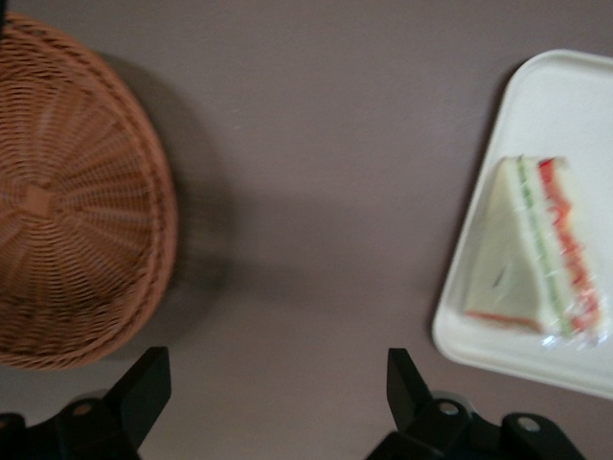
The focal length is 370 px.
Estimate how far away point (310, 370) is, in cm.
36.5
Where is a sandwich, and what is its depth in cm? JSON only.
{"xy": [532, 249], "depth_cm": 24.7}
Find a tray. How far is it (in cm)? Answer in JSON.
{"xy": [564, 105], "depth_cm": 29.3}
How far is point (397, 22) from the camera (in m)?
0.293
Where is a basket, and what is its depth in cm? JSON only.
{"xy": [68, 259], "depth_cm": 34.6}
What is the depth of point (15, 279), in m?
0.361
